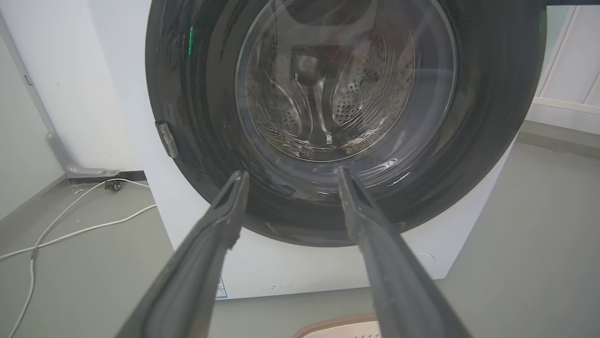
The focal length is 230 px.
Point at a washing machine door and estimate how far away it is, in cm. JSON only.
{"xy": [477, 117], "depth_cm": 31.5}
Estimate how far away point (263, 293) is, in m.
0.525
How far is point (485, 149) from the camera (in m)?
0.330
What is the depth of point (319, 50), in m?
0.328
